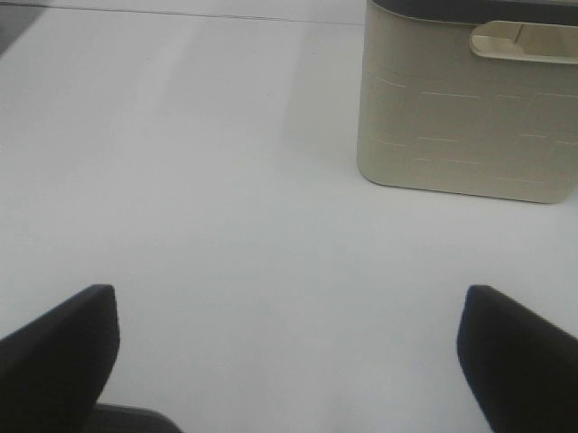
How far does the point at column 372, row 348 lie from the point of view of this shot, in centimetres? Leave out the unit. 35.4
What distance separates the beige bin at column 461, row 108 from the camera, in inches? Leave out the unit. 14.6
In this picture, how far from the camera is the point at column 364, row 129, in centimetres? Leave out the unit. 42.4
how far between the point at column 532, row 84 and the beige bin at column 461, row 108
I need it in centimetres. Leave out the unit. 5.3
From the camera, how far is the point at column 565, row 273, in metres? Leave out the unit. 0.396
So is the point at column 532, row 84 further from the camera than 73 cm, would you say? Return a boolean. false
